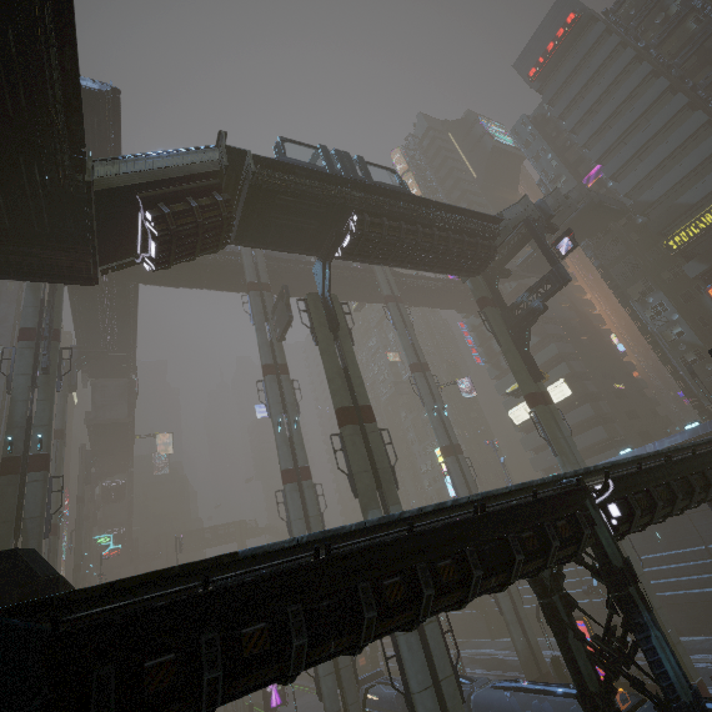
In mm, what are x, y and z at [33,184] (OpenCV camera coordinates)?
(-11450, -6113, 14387)

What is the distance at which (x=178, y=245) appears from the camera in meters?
18.3

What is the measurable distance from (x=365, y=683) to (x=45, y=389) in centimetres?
2973

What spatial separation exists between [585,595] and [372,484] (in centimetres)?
3262

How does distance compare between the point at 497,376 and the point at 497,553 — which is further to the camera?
the point at 497,376

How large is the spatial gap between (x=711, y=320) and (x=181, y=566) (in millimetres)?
51761

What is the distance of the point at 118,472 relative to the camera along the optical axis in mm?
72844

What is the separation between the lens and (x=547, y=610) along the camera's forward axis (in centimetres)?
1215

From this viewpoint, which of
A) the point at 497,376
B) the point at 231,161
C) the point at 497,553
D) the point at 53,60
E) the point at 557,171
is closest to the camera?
the point at 497,553

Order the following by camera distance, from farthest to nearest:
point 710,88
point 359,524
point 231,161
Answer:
point 710,88, point 231,161, point 359,524

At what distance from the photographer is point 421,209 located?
24.9m

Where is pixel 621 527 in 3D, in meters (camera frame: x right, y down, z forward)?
(7.74, 4.99, 11.50)

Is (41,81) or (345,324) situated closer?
(41,81)

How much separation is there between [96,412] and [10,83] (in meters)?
51.6

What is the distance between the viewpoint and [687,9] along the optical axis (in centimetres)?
4027

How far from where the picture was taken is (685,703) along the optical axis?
30.6ft

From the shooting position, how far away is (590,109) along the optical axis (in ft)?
157

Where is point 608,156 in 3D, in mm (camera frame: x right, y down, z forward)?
(29220, -23023, 46057)

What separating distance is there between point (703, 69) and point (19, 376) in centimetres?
6606

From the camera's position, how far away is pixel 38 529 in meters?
21.7

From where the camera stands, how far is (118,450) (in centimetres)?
6449

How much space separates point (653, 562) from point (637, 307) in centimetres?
2618

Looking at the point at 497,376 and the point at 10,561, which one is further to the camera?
the point at 497,376
